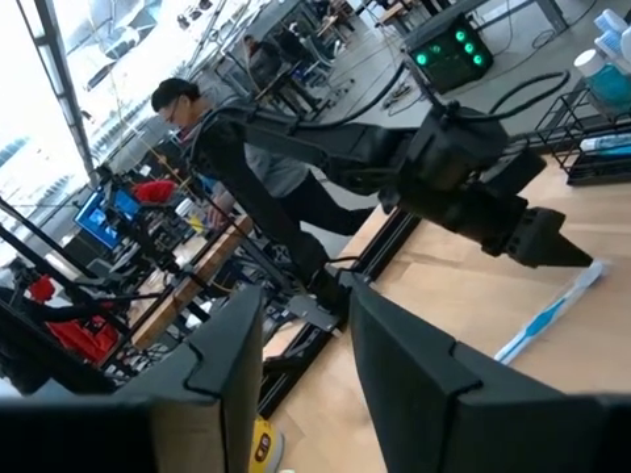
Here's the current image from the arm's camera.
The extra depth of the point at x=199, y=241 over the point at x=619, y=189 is 172 cm.
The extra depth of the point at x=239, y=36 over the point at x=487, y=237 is 453 cm.
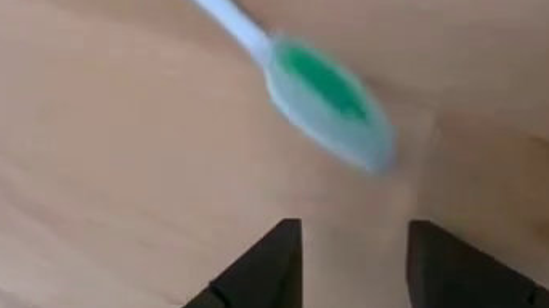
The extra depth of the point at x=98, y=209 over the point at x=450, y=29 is 5 cm.
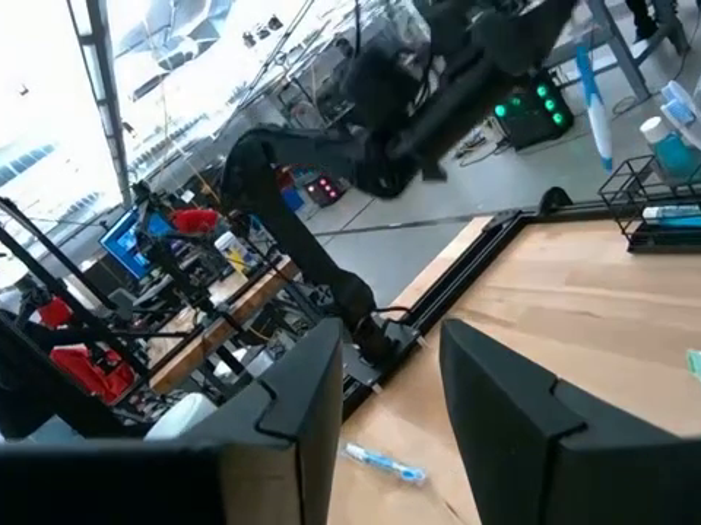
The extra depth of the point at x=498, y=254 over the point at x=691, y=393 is 44 cm.
